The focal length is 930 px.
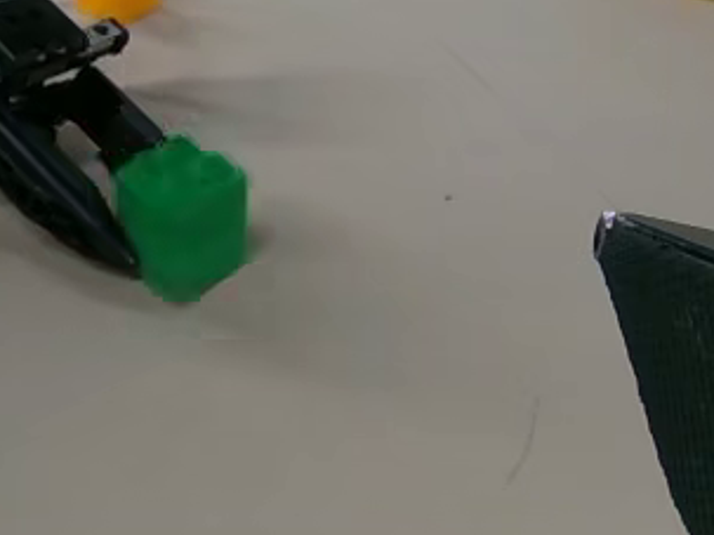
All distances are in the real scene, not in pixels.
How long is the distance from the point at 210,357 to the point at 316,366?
3.1 centimetres

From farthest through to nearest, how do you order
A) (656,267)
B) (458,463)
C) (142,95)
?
1. (142,95)
2. (458,463)
3. (656,267)

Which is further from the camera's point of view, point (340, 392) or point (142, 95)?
point (142, 95)

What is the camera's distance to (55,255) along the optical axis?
1.004ft

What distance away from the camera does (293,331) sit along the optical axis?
29.2 cm

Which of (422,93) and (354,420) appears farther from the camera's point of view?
(422,93)

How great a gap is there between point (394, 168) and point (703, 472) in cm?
28.1

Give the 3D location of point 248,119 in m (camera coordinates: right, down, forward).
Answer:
(-0.044, -0.062, 0.384)

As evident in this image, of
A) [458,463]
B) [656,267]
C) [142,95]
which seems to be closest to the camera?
[656,267]

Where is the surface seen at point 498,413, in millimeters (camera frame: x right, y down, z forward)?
(38, 39, 276)

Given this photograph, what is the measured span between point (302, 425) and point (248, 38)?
236mm

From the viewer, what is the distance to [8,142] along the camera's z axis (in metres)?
0.299

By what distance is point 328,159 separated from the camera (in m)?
0.367

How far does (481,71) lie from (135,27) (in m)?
0.166

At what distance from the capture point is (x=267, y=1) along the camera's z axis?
0.475 meters

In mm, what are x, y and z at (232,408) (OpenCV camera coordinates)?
(-35, 39, 265)

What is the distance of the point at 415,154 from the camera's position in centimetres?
37.7

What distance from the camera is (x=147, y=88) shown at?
1.300ft

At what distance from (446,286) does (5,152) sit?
15.2 cm

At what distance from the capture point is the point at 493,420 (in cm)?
27.4

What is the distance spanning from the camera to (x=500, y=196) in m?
0.358

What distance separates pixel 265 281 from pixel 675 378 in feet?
0.723
